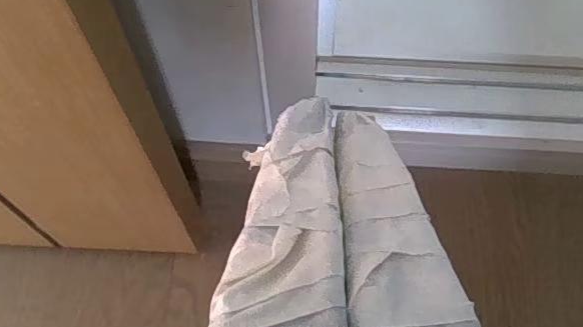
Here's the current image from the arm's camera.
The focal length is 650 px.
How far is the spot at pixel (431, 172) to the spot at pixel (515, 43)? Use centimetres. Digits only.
18
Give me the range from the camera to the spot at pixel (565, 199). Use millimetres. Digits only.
790
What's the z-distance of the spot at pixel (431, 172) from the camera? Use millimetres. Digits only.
800
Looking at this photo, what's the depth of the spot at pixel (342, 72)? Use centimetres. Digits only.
78
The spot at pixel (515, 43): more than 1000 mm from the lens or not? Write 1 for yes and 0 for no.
0
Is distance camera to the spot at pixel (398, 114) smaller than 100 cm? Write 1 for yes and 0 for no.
1
